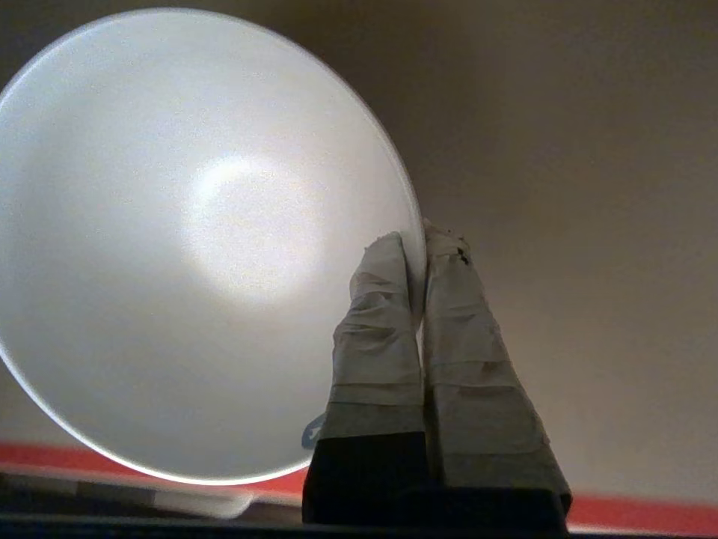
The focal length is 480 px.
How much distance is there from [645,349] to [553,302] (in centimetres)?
3.1

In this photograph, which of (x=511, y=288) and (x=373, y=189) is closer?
(x=373, y=189)

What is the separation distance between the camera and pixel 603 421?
0.145 meters

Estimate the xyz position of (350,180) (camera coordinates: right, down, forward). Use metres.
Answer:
(-0.003, -0.027, 0.146)

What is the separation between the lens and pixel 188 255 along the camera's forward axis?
0.556 ft

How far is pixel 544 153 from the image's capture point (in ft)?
0.574

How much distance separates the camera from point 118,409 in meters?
0.143

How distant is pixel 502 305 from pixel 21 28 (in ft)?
0.889

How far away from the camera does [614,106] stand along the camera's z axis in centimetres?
17.3

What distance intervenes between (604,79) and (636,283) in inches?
3.12

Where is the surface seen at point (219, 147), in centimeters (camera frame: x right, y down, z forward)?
(-4.5, -4.0, 15.8)

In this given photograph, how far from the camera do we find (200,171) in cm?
16.3

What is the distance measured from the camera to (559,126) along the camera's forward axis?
0.176 m

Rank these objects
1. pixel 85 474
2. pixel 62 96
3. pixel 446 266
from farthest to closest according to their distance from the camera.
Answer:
pixel 85 474, pixel 62 96, pixel 446 266

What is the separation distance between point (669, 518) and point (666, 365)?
4.3 cm

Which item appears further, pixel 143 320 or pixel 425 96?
pixel 425 96

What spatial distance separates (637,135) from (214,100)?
5.69 inches

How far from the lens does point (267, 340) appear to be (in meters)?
0.163

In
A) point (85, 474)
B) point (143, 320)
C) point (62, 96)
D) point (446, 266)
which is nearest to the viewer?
point (446, 266)

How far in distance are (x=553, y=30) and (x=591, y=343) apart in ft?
0.404

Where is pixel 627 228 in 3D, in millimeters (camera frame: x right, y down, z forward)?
(91, -14, 159)

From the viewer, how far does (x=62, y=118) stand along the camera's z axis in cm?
13.5

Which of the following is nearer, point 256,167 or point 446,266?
point 446,266
